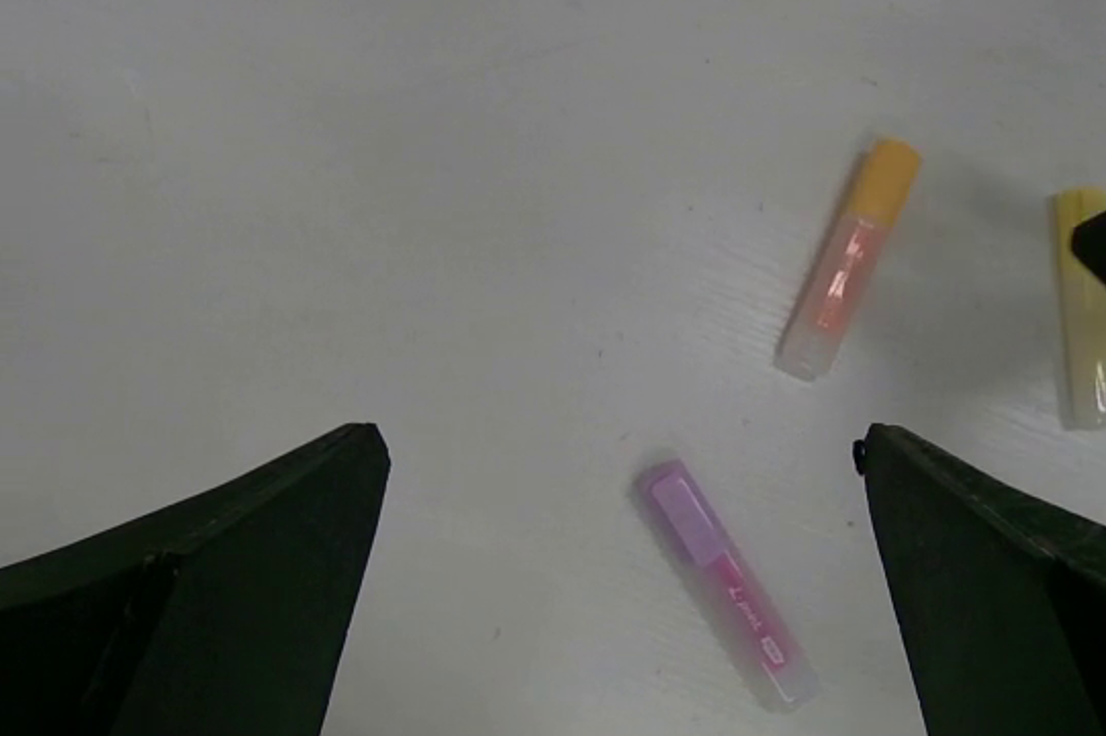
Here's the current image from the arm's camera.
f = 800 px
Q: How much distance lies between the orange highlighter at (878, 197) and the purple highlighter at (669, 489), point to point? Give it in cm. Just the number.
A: 16.5
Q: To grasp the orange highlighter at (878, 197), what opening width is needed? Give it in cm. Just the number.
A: 2.3
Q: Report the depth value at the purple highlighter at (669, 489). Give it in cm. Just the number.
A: 34.2
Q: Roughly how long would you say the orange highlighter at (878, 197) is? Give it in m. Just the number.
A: 0.121
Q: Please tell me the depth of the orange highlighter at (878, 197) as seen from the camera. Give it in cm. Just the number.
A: 36.9
